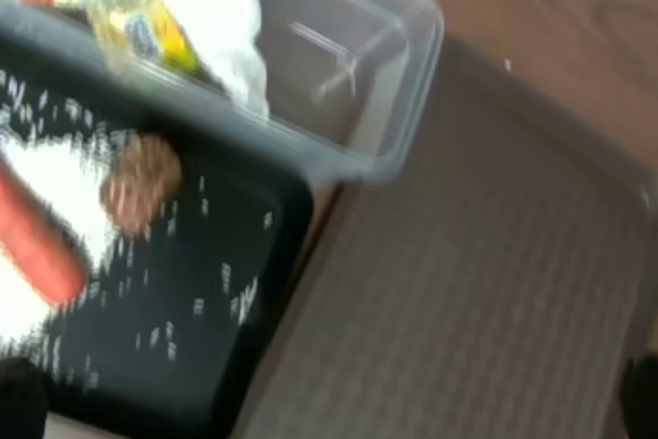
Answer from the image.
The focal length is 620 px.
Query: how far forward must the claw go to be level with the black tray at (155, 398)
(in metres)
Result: Close to 0.211 metres.
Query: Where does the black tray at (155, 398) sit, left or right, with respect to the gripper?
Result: The answer is left.
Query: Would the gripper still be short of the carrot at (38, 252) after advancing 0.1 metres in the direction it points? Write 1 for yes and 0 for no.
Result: 1
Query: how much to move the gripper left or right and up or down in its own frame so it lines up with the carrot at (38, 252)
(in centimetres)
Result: The alignment correction needed for the carrot at (38, 252) in gripper coordinates is 17.0 centimetres to the left and 12.5 centimetres down.
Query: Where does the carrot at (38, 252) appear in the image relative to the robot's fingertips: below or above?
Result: In the image, the carrot at (38, 252) is above the robot's fingertips.
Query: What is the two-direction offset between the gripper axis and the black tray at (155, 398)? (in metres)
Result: The gripper should go 0.112 metres to the left and 0.226 metres down.
